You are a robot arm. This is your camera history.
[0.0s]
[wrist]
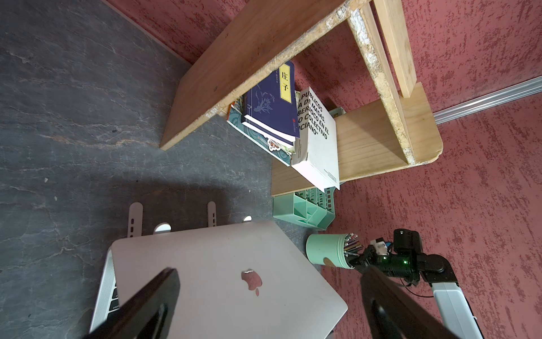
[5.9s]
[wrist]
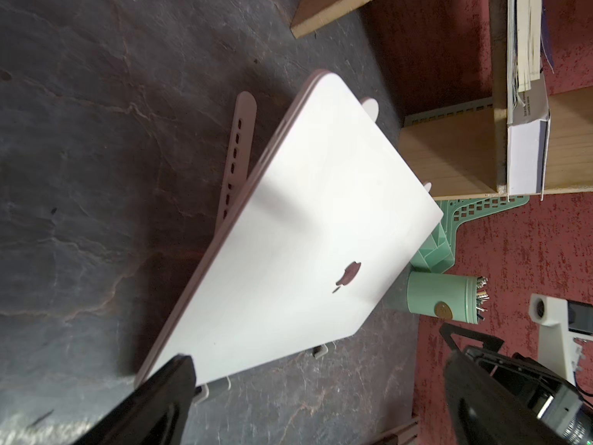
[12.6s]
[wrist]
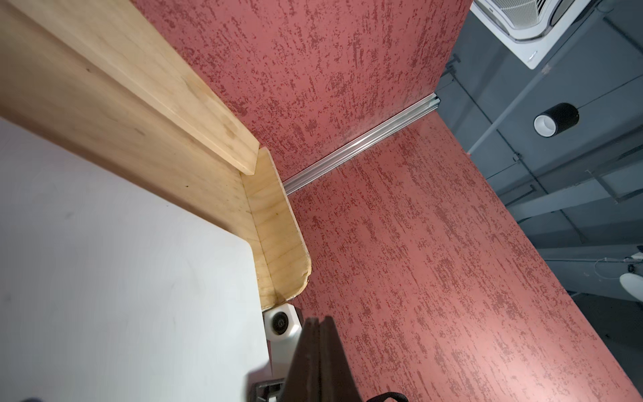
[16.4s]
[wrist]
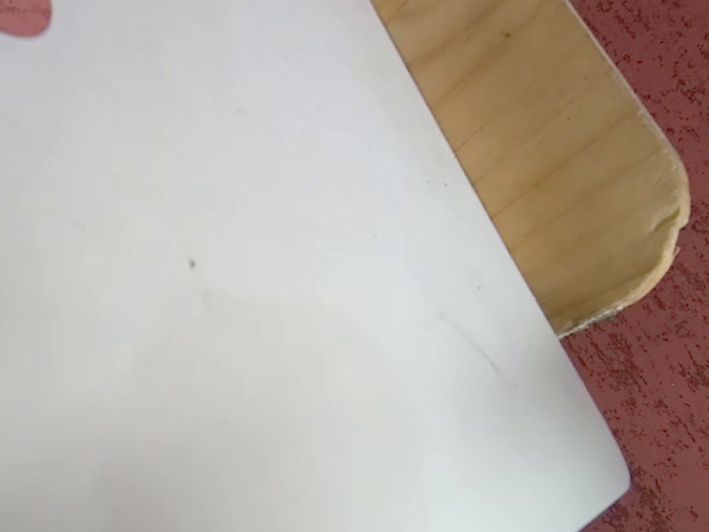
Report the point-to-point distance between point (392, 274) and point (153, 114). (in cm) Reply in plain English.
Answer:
Close to 5.7 centimetres.
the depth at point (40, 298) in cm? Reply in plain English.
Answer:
6.5 centimetres.
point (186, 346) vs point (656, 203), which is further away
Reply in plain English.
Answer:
Point (656, 203) is deeper.
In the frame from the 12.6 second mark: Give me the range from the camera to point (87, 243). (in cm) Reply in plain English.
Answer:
I'd say 9.9 centimetres.
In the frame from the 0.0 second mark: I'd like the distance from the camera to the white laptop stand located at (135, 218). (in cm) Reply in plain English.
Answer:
Approximately 36.2 centimetres.
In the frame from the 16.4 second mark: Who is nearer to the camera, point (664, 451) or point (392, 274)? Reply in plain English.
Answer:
Looks like point (392, 274).
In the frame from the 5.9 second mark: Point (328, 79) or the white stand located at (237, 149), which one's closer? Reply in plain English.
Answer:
The closer one is point (328, 79).
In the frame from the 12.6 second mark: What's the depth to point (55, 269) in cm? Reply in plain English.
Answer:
8.5 centimetres.
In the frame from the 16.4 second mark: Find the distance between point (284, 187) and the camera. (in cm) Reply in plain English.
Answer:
Approximately 11.3 centimetres.
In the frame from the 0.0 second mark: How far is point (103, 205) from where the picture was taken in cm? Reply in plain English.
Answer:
Roughly 33.3 centimetres.
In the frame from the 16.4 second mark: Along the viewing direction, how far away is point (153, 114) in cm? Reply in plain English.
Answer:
I'd estimate 9.9 centimetres.
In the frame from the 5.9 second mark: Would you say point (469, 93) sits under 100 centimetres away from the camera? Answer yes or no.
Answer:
yes
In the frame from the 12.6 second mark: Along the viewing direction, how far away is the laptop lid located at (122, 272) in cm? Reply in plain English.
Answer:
It's about 10.5 centimetres away.
